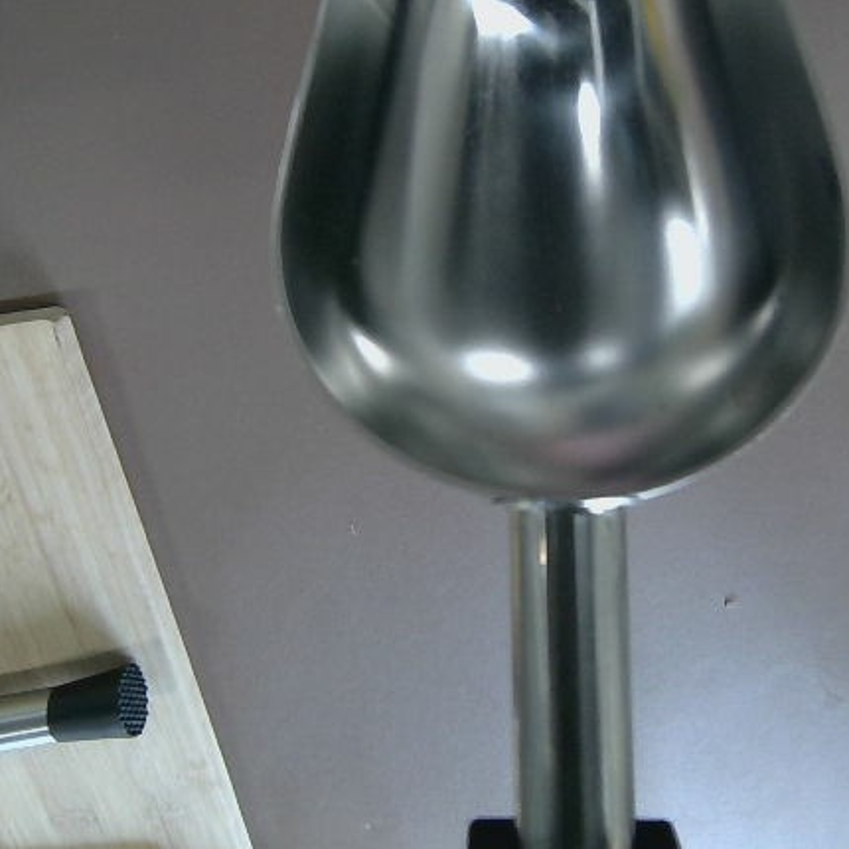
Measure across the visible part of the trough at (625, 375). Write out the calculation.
Actual size ≈ 8.4 cm
Endpoints: (318, 375), (810, 375)
Size in the image = 810 - 318 = 492 px
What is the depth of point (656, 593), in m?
0.459
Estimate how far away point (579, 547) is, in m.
0.114
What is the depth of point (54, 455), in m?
0.381
